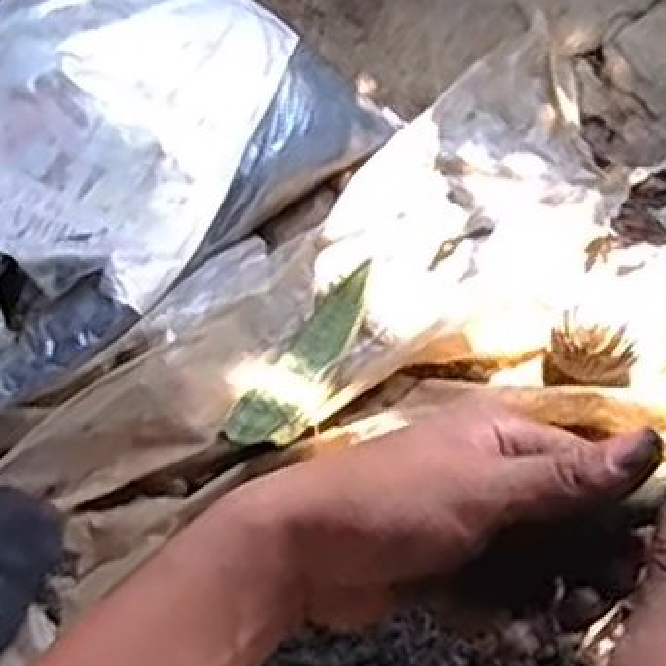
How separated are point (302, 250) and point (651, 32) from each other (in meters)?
0.396

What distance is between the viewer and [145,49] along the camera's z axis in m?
0.796

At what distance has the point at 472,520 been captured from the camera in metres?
0.369

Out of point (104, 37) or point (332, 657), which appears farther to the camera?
point (104, 37)

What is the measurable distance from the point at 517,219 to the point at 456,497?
519mm

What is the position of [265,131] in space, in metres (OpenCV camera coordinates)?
(-0.049, -0.148, 0.808)

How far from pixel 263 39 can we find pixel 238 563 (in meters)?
0.554

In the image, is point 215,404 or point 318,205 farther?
point 318,205

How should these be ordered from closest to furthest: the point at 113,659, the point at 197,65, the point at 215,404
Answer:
the point at 113,659 < the point at 215,404 < the point at 197,65

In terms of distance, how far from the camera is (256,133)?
2.633 ft

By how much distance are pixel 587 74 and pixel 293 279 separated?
0.335 metres

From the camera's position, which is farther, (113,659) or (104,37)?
(104,37)

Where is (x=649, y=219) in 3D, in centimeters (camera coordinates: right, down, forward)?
(24.4, -8.9, 87.1)

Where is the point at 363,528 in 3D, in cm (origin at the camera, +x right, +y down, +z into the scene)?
(1.0, 6.4, 36.9)

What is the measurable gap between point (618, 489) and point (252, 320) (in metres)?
0.430

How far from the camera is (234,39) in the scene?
83.0 centimetres

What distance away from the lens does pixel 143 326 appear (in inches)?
28.49

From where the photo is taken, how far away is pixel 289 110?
82.2cm

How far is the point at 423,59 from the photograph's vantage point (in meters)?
0.931

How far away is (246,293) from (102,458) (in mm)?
149

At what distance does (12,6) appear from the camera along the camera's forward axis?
0.774 m

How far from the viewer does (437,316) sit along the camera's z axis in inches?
31.59

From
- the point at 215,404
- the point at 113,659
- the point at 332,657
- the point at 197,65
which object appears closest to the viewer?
the point at 113,659
